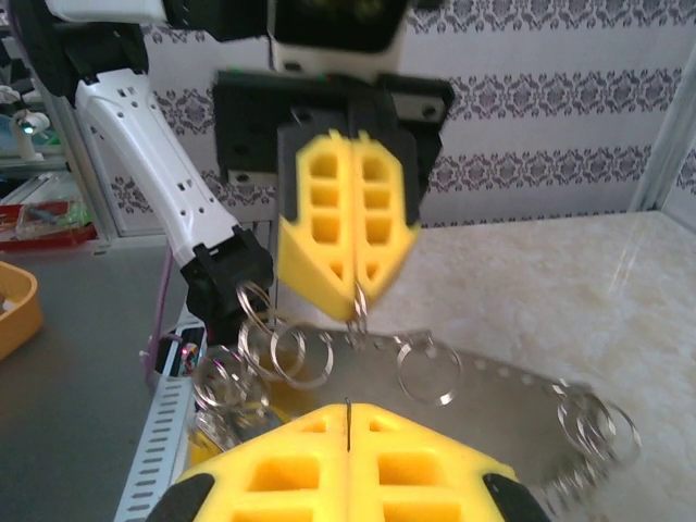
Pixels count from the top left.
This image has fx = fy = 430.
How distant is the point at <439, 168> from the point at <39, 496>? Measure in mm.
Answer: 700 millimeters
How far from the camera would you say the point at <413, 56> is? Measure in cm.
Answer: 65.6 centimeters
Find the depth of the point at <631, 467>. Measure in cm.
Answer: 38.7 centimeters
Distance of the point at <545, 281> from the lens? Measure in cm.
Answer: 62.0 centimeters
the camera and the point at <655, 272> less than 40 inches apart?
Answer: yes
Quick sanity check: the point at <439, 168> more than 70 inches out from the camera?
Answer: no
